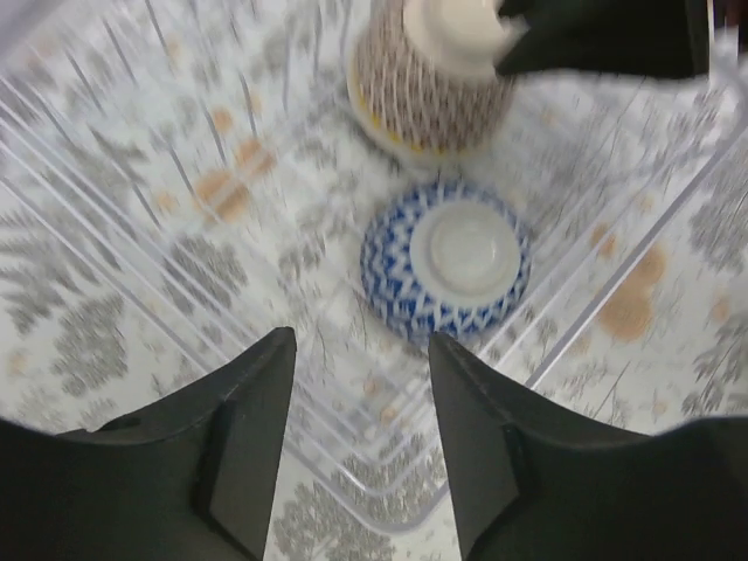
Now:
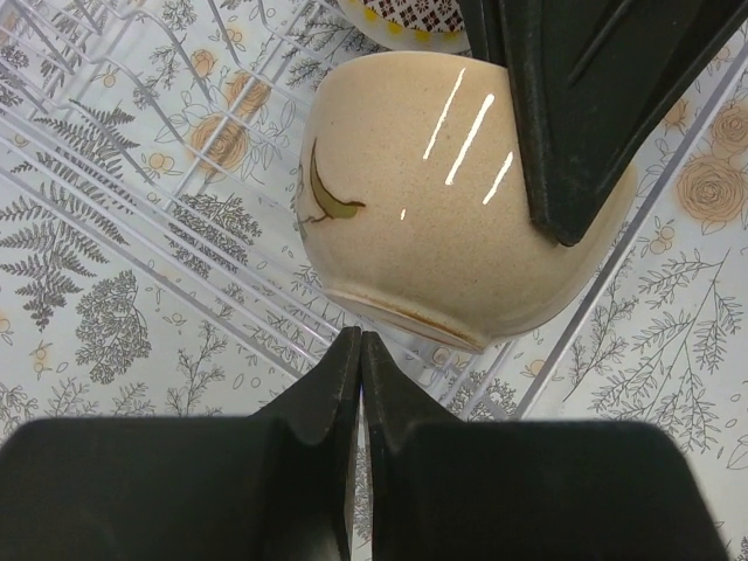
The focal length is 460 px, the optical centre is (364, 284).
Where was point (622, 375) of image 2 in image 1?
hidden
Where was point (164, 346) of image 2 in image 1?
[139, 369]
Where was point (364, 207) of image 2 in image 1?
moved
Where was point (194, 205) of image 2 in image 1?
[191, 248]
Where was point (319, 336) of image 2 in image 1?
hidden
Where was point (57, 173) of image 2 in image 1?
[65, 194]
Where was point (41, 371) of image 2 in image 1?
[13, 374]
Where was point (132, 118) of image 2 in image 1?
[147, 159]
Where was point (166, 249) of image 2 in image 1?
[156, 284]
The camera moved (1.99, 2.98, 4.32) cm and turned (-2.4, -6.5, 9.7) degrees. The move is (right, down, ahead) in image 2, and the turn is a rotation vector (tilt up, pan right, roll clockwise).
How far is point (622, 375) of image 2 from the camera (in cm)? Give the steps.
Match in image 1: hidden, so can't triangulate
Estimated depth ≈ 27.8 cm
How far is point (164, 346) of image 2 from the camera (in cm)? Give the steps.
Match in image 1: (139, 369)
Lens distortion: small
Without the rotation = (139, 369) rotated by (2.4, 6.5, -9.7) degrees = (217, 376)
Shift in x = 217 - 164 = 53 px
Pixels from centre = 217 - 364 = -147 px
Depth = (focal length × move right - pixels from centre × move ahead) / shift = (460 × 1.99 - (-147) × 4.32) / 53 = (915.4 - (-635.04)) / 53 = 1550.44 / 53 = 29.3 cm
